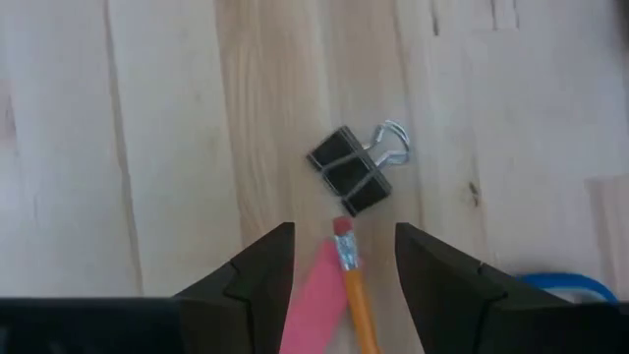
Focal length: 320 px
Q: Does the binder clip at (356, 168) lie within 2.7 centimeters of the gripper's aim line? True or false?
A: True
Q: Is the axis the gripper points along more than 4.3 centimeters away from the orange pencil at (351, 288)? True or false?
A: False
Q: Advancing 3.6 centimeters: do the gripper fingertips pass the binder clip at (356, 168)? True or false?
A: True
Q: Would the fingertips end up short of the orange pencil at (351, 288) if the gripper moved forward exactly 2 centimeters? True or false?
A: False
